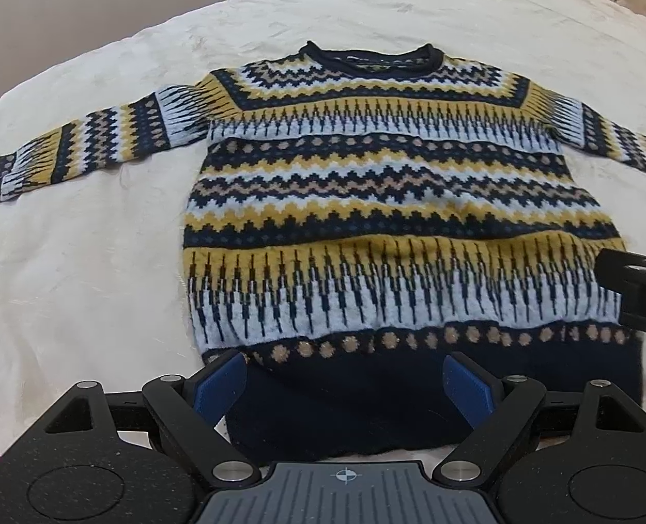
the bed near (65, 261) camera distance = 28.9 centimeters
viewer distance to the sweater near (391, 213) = 29.0 centimeters
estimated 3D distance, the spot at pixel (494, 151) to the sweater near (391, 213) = 15.1 centimeters
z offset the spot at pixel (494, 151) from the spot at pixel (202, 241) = 6.6 centimeters
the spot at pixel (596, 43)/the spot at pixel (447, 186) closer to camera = the spot at pixel (447, 186)
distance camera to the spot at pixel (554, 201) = 29.5 centimeters
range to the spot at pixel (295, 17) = 59.7 centimeters
